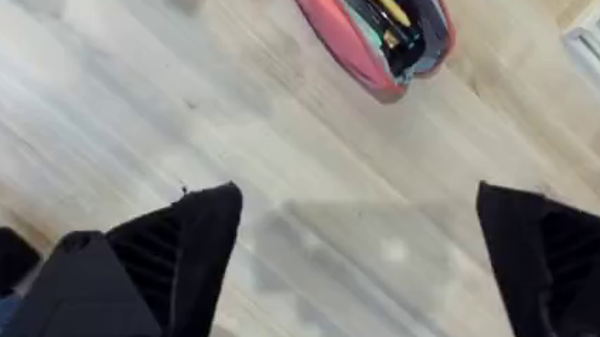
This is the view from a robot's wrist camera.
depth of the point at (453, 242)
No need to be exact. Answer: 542mm
Please tell me the depth of the point at (385, 172) as seen from the camera. No need to be exact. Answer: 539mm
Estimate the camera's range to the point at (13, 106). No need to be exact. Answer: 521mm
How long would a straight line from the point at (457, 89) to the point at (453, 242) be? No need to be exact. Answer: 165mm
Depth estimate for the point at (395, 327), please. No need to be exact. Answer: 539mm
How much distance separates the camera from the point at (457, 89)? No need to be exact. Answer: 543mm
Checking: how far is the point at (193, 71) from my camera right now? No need to be exact. Answer: 529mm
